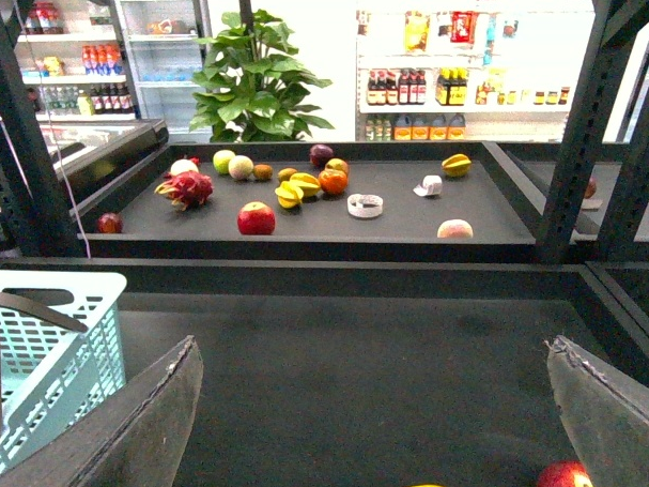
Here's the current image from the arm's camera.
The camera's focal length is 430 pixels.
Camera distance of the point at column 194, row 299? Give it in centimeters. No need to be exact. About 86 centimeters
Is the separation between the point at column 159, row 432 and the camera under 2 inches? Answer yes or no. No
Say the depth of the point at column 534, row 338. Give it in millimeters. About 727 millimeters
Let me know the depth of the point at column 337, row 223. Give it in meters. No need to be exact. About 1.12 meters
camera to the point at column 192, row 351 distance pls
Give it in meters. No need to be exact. About 0.10 meters
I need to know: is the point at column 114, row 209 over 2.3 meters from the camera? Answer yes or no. No
